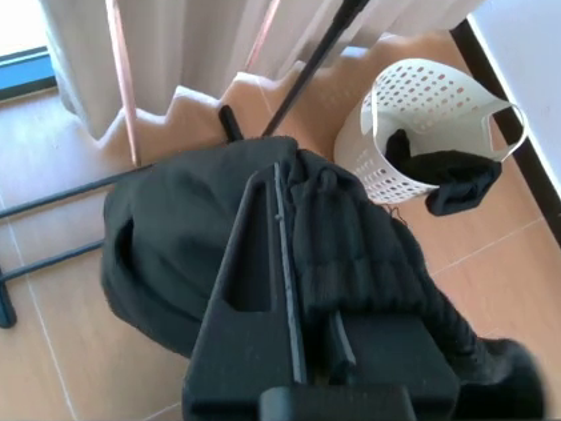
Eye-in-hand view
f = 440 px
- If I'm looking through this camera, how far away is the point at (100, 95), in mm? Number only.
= 1046
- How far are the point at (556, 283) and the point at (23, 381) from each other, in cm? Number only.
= 169.8
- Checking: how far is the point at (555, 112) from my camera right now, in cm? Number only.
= 147.8
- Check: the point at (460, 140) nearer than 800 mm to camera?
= no
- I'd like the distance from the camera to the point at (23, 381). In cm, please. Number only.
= 104.7
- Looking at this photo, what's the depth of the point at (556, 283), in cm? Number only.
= 158.5
